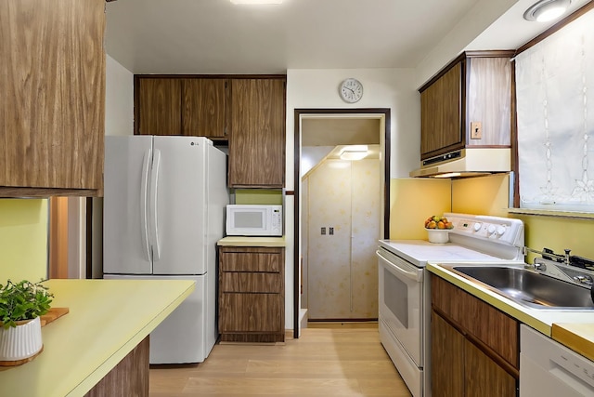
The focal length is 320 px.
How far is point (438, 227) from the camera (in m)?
2.62
